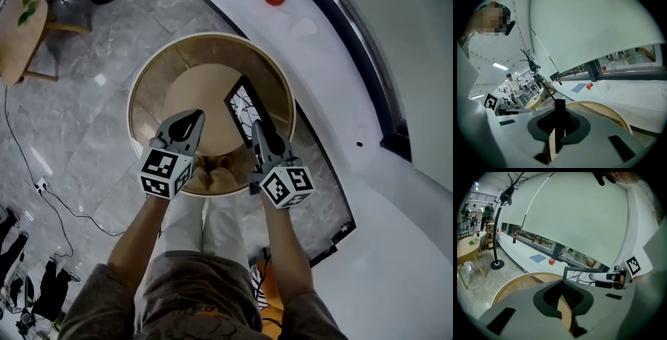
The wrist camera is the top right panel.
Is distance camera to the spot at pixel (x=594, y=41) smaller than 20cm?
Nope

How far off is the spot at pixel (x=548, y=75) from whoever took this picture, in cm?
Approx. 257.0cm

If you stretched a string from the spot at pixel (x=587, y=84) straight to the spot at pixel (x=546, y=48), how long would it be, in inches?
Approx. 47.0in

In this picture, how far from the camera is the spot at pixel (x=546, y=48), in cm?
Approx. 103.3cm

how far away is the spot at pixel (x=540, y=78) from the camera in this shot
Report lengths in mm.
Approx. 1181mm

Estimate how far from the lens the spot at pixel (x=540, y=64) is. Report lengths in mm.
Approx. 2702mm

